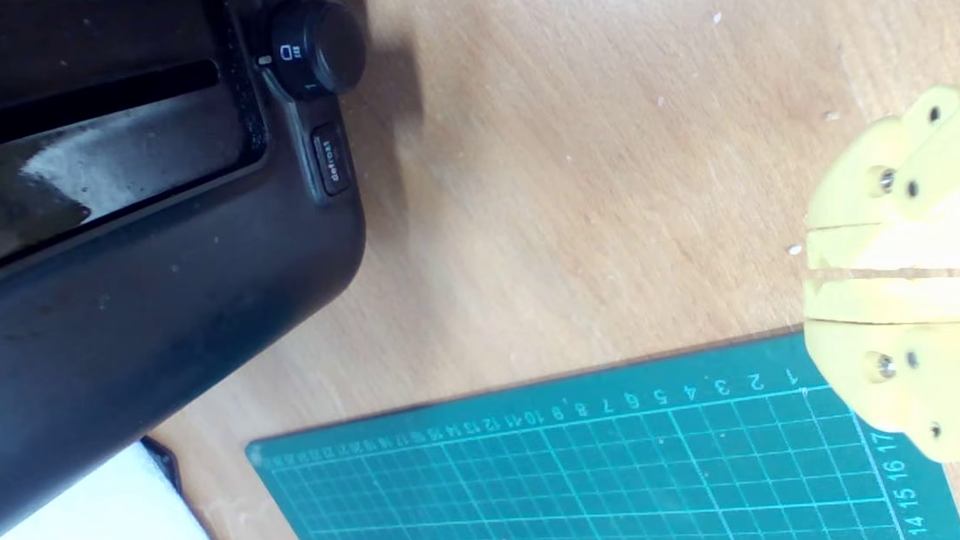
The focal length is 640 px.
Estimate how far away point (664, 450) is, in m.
0.33
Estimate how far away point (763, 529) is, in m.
0.32
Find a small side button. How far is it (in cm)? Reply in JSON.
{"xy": [329, 143], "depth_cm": 28.6}
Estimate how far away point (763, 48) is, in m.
0.23
